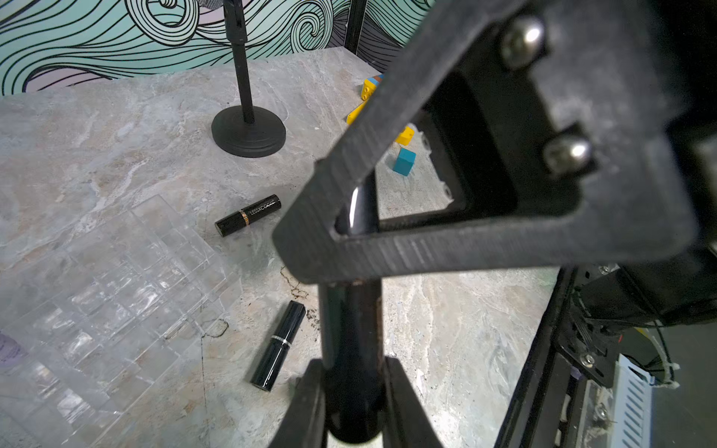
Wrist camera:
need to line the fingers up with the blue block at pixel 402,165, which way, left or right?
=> Confirmed: right.
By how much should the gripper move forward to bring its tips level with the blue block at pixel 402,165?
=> Still 373 mm.
